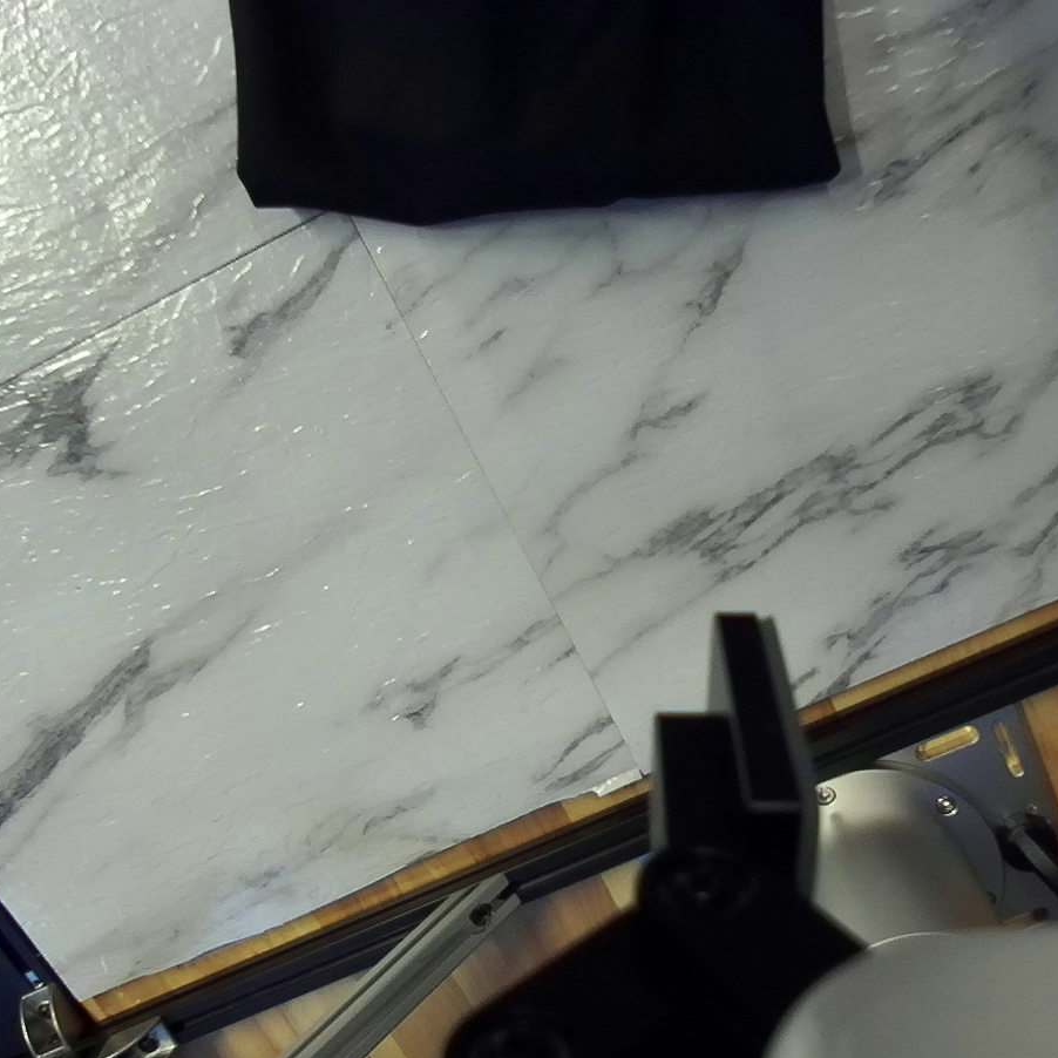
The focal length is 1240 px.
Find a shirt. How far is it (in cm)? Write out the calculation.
Position in the image: (538, 99)
Edges: (238, 112), (826, 112)
Size in pixels = 826 - 238 = 588 px
Actual size ~ 21.3 cm
Distance from the camera = focal length * actual size / size in pixels = 1240 * 21.3 / 588 = 44.9 cm
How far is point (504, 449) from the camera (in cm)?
51.3
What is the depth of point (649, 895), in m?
0.104
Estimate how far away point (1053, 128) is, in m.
0.468
